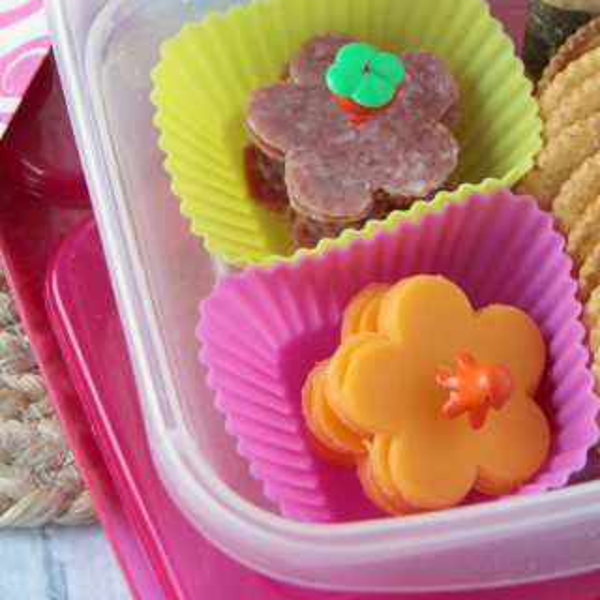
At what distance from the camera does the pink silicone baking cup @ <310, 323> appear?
Around 41.1 cm
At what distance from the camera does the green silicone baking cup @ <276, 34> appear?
Around 43.1 cm
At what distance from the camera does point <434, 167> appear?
Around 40.7 cm
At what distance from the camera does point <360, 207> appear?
Around 40.2 cm
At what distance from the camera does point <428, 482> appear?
Around 37.2 cm
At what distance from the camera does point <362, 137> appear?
Around 41.0 cm
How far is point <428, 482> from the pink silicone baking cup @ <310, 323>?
Around 5.4 cm
